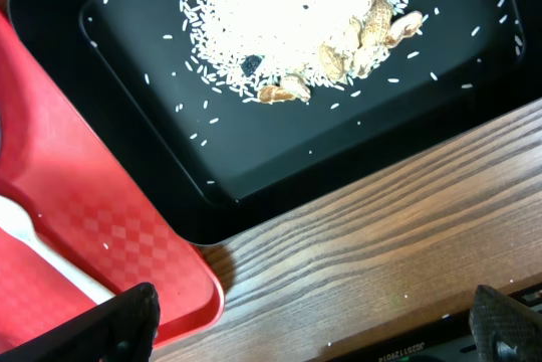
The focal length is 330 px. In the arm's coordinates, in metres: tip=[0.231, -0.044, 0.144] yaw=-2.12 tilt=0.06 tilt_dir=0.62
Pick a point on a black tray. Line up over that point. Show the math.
Black tray: at (289, 150)
Going straight down, the gripper lands at: (326, 145)
Gap right in the picture ~ -0.027 m
Gap up in the picture ~ -0.005 m
Picture right, in the arm's axes = (cos(yaw), sin(yaw)) = (cos(-2.12), sin(-2.12)) = (-0.522, -0.853)
Picture up, in the arm's axes = (-sin(yaw), cos(yaw)) = (0.853, -0.522)
Move = gap right * picture right + gap up * picture up = -0.027 * (-0.522, -0.853) + (-0.005) * (0.853, -0.522) = (0.010, 0.026) m
New position = tip + move = (0.231, -0.044) + (0.010, 0.026) = (0.241, -0.018) m
Length of the move = sqrt(0.010**2 + 0.026**2) = 0.028 m
Already lined up (within 0.02 m)? 0.028 >= 0.02, so no
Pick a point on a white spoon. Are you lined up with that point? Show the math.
White spoon: at (12, 217)
Going straight down, the gripper lands at: (326, 145)
Gap right in the picture ~ -0.264 m
Gap up in the picture ~ -0.067 m
Picture right, in the arm's axes = (cos(yaw), sin(yaw)) = (cos(-2.12), sin(-2.12)) = (-0.522, -0.853)
Picture up, in the arm's axes = (-sin(yaw), cos(yaw)) = (0.853, -0.522)
Move = gap right * picture right + gap up * picture up = -0.264 * (-0.522, -0.853) + (-0.067) * (0.853, -0.522) = (0.081, 0.260) m
New position = tip + move = (0.231, -0.044) + (0.081, 0.260) = (0.312, 0.216) m
Length of the move = sqrt(0.081**2 + 0.260**2) = 0.272 m
Lined up (within 0.02 m)? 0.272 >= 0.02, so no
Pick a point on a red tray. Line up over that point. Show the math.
Red tray: at (61, 176)
Going straight down, the gripper lands at: (326, 145)
Gap right in the picture ~ -0.214 m
Gap up in the picture ~ -0.031 m
Picture right, in the arm's axes = (cos(yaw), sin(yaw)) = (cos(-2.12), sin(-2.12)) = (-0.522, -0.853)
Picture up, in the arm's axes = (-sin(yaw), cos(yaw)) = (0.853, -0.522)
Move = gap right * picture right + gap up * picture up = -0.214 * (-0.522, -0.853) + (-0.031) * (0.853, -0.522) = (0.085, 0.199) m
New position = tip + move = (0.231, -0.044) + (0.085, 0.199) = (0.316, 0.155) m
Length of the move = sqrt(0.085**2 + 0.199**2) = 0.216 m
Already lined up (within 0.02 m)? 0.216 >= 0.02, so no
